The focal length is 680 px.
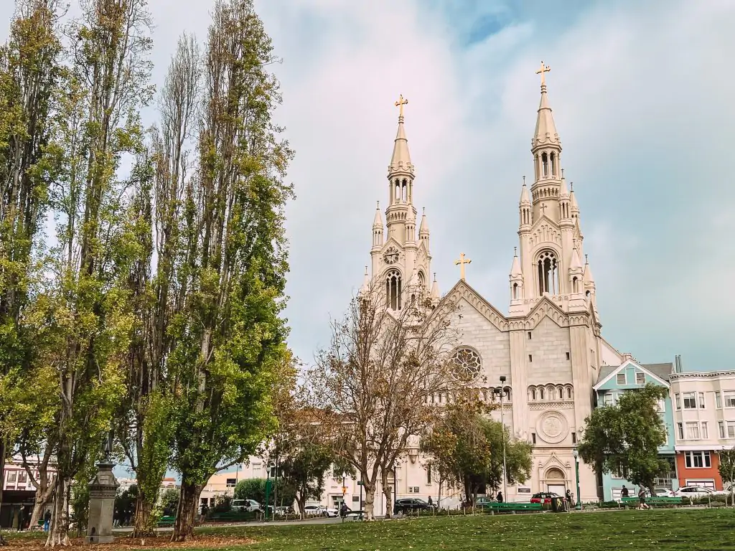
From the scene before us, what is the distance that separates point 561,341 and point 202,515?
36.6 m

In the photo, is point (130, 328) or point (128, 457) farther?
point (128, 457)

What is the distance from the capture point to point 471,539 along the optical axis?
20906 millimetres

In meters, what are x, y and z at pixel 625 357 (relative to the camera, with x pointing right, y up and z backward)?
(29.32, -9.34, -77.56)

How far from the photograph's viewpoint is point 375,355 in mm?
53688

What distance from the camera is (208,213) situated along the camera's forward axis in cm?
2708

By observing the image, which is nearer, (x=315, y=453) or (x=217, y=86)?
(x=217, y=86)

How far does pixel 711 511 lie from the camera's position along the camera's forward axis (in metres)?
28.9

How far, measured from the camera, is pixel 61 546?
20891 millimetres

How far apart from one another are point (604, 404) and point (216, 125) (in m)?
46.9

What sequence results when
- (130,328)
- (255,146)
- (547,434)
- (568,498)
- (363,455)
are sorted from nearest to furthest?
1. (130,328)
2. (255,146)
3. (363,455)
4. (568,498)
5. (547,434)

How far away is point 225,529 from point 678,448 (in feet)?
143

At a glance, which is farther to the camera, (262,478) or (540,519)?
(262,478)

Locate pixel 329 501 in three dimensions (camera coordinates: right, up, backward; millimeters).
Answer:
(-4030, -24220, -73000)

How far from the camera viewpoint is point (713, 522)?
22.9 meters

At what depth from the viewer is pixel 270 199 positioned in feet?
87.6

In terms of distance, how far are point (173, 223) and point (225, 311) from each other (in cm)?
508

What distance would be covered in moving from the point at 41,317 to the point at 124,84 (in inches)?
389

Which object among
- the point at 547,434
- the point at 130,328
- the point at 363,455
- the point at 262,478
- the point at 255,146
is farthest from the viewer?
the point at 262,478

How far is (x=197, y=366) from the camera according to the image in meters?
25.0

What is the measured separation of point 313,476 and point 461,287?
26.8m

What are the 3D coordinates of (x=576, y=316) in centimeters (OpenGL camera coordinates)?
(1959, -381, -6412)

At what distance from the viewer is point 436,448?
39.7 m
